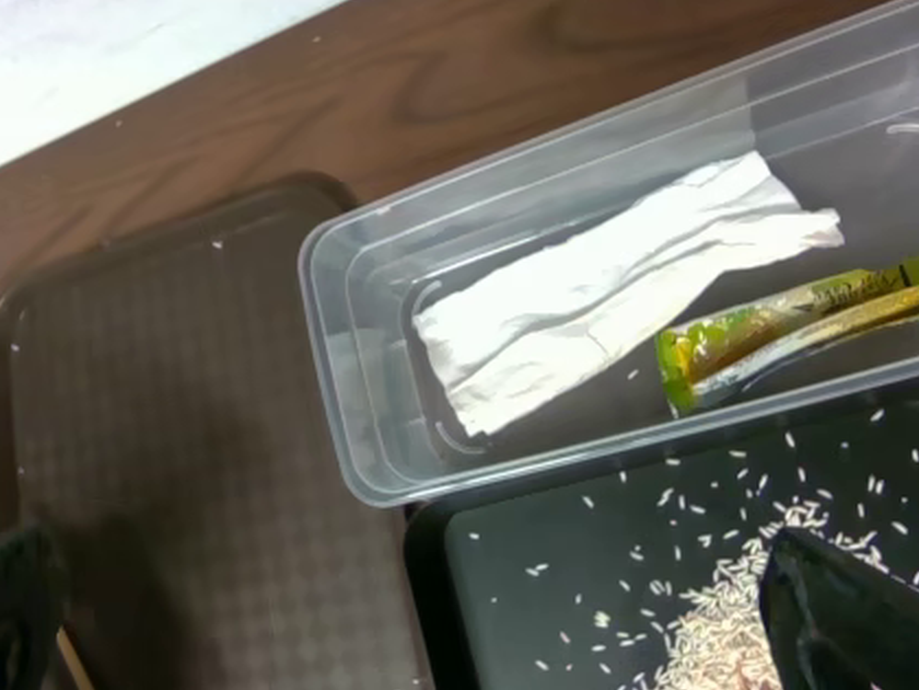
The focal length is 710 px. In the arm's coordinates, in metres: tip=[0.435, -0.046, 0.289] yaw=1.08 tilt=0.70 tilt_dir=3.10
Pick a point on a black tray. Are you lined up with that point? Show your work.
Black tray: pixel (499, 612)
Spot straight below the gripper: (602, 497)
Offset right in the image ≈ -0.055 m
Offset up in the image ≈ -0.060 m
Image right, in the arm's axes = (cos(yaw), sin(yaw)) = (cos(1.08), sin(1.08)) = (0.471, 0.882)
Image up, in the arm's axes = (-sin(yaw), cos(yaw)) = (-0.882, 0.471)
Move = offset right × image right + offset up × image up = -0.055 × (0.471, 0.882) + (-0.060) × (-0.882, 0.471) = (0.027, -0.077) m
Target = tip + move = (0.435, -0.046) + (0.027, -0.077) = (0.462, -0.123) m
Distance to move = √(0.027² + (-0.077)²) = 0.082 m
Lined up (within 0.02 m)? 0.082 ≥ 0.02, so no
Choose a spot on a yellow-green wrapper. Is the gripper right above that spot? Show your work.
Yellow-green wrapper: pixel (718, 351)
Spot straight below the gripper: (602, 497)
Offset right in the image ≈ 0.059 m
Offset up in the image ≈ 0.070 m
Image right, in the arm's axes = (cos(yaw), sin(yaw)) = (cos(1.08), sin(1.08)) = (0.471, 0.882)
Image up, in the arm's axes = (-sin(yaw), cos(yaw)) = (-0.882, 0.471)
Move = offset right × image right + offset up × image up = 0.059 × (0.471, 0.882) + 0.070 × (-0.882, 0.471) = (-0.034, 0.085) m
Target = tip + move = (0.435, -0.046) + (-0.034, 0.085) = (0.401, 0.039) m
Distance to move = √((-0.034)² + 0.085²) = 0.092 m
Lined up (within 0.02 m)? 0.092 ≥ 0.02, so no
